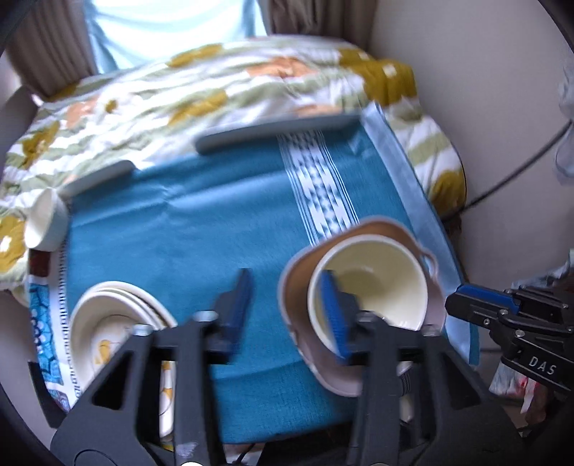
Estimate, in the real 3D scene, the distance from the surface at <400, 308> to the surface at <219, 280>. The straight-line distance between the surface at <400, 308> and the surface at <219, 280> is 17.2 cm.
Distance from camera: which is greater, the surface at <290, 123> or the surface at <343, 90>? Comparing the surface at <343, 90> and the surface at <290, 123>, the more distant object is the surface at <343, 90>.
In this picture, how far from the camera is the surface at <400, 308>? The surface at <400, 308> appears at a camera distance of 15.9 cm.
